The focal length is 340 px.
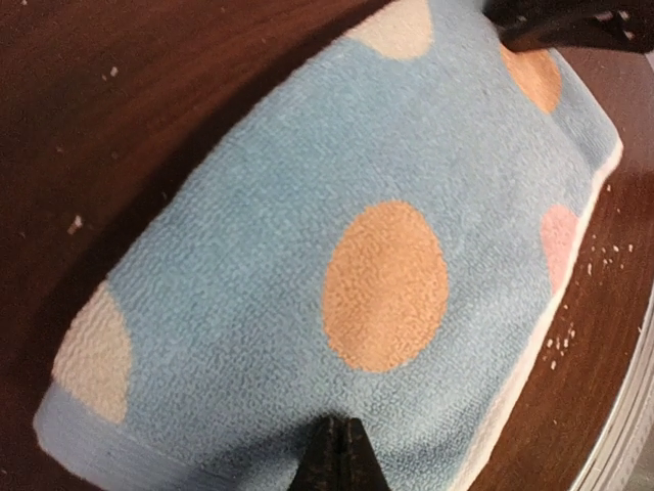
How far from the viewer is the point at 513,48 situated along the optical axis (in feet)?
0.428

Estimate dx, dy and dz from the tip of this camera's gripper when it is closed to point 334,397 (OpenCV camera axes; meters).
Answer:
(-0.001, -0.012, 0.001)

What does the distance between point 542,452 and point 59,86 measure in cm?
26.1

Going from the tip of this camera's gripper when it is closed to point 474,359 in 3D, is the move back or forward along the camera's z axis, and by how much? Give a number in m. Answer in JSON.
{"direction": "forward", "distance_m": 0.020}

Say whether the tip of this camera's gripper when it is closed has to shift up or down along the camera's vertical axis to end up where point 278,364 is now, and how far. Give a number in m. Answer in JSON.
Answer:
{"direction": "up", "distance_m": 0.023}

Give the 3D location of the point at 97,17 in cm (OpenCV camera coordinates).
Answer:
(-8.0, -8.0, 7.7)

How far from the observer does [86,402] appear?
70mm

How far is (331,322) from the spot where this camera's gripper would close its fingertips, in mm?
34

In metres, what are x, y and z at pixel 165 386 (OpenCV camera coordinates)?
(-0.045, 0.034, 0.079)

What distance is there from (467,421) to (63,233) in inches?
5.77

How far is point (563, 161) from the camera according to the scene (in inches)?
5.40

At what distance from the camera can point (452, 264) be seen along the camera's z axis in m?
0.110

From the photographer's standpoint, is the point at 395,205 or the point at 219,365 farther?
the point at 395,205

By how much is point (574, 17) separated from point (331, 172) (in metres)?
0.127

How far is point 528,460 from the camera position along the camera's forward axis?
0.450 ft

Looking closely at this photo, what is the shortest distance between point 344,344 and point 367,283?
0.061 feet

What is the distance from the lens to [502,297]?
0.118 metres

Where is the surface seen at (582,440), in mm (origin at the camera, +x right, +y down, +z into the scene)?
(159, 118, 160)

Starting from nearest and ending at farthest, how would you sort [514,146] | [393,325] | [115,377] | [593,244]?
[115,377], [393,325], [514,146], [593,244]

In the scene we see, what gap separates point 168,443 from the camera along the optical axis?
7.7cm

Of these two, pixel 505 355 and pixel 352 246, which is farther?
pixel 505 355

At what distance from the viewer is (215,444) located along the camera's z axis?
0.082m

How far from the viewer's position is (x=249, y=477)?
3.35 inches

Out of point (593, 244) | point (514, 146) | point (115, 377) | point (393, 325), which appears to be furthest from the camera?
point (593, 244)

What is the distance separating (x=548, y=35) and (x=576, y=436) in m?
0.222

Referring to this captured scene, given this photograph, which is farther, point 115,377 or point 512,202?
point 512,202

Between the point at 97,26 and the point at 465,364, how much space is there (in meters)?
0.173
